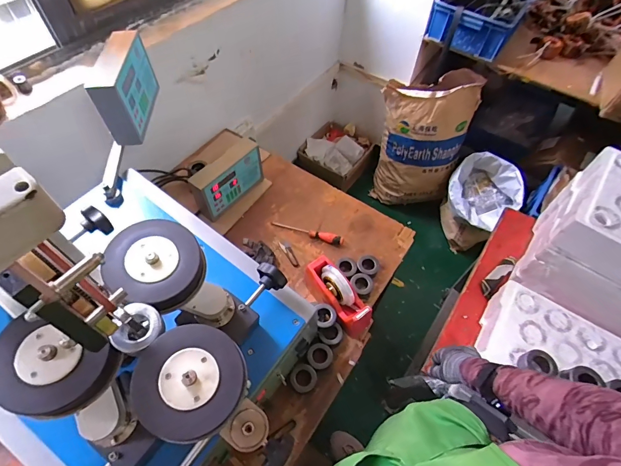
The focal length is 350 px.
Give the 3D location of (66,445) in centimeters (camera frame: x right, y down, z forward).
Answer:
(-39.4, 34.3, 57.0)

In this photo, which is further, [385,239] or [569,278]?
[385,239]

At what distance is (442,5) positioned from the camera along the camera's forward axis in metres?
1.301

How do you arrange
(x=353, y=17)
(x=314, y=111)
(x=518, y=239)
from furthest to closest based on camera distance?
(x=314, y=111)
(x=353, y=17)
(x=518, y=239)

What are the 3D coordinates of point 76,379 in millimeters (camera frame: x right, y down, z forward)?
(-285, 178, 430)

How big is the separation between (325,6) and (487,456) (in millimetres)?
1613

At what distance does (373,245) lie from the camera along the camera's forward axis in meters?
1.052

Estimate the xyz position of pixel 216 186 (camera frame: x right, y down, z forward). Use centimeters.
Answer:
(-26.4, -13.0, 99.1)

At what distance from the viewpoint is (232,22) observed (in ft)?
3.517

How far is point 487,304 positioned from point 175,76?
3.495 ft

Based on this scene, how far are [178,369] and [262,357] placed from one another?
0.864 ft

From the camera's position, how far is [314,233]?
1.037 metres

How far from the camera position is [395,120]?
1.564 m

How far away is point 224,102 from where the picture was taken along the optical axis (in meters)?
1.250

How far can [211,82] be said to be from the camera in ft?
3.761

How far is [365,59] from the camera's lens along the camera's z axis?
1674 mm

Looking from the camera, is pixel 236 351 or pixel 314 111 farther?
pixel 314 111

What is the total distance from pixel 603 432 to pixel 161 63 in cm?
115.4

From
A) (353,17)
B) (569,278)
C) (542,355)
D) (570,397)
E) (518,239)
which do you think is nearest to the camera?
(570,397)

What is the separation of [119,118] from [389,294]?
1287mm

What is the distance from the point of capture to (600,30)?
1363mm

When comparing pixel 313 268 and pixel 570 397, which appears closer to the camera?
pixel 570 397

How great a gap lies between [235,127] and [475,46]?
963mm
